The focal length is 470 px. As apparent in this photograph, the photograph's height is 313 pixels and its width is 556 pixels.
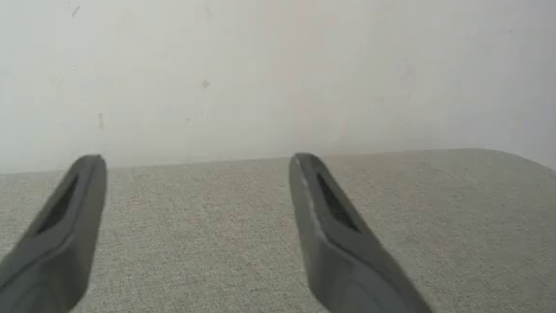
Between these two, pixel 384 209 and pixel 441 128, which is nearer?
pixel 384 209

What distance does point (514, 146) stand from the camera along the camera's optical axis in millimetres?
864

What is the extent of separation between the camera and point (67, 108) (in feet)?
1.639

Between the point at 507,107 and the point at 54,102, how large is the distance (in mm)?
687

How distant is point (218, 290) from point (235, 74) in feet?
1.075

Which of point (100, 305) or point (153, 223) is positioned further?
point (153, 223)

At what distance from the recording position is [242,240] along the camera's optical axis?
34.7 cm

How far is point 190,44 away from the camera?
52.5 centimetres

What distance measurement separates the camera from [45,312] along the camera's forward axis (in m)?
0.072

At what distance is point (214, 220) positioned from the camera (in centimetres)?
36.2

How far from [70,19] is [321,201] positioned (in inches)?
17.72

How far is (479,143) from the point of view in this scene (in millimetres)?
823

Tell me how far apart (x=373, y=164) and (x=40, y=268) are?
0.464 metres

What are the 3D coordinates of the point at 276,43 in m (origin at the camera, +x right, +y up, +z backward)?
(-0.004, 0.136, -0.571)

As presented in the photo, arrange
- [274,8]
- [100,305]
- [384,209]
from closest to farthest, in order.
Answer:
[100,305] → [384,209] → [274,8]

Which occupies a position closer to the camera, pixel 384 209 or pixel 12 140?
pixel 384 209

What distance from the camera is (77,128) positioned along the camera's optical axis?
0.517 metres

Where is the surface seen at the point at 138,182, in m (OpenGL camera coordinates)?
(-0.119, -0.022, -0.397)

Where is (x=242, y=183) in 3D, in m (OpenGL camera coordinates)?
(-0.033, -0.023, -0.427)

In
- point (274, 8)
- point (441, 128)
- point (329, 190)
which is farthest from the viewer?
point (441, 128)

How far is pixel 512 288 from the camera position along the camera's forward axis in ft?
1.172

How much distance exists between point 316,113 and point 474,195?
230mm

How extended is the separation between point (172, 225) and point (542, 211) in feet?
1.167
